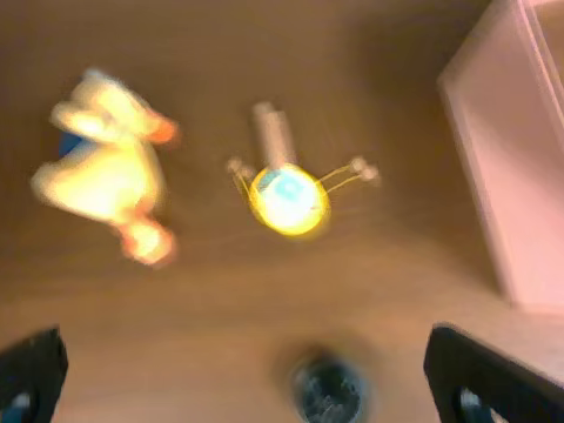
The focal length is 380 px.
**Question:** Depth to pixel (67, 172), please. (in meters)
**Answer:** Pixel (67, 172) sits about 0.271 m away.

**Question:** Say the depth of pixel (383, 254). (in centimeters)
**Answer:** Roughly 30.7 cm from the viewpoint.

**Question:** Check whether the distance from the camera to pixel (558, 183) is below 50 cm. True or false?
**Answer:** true

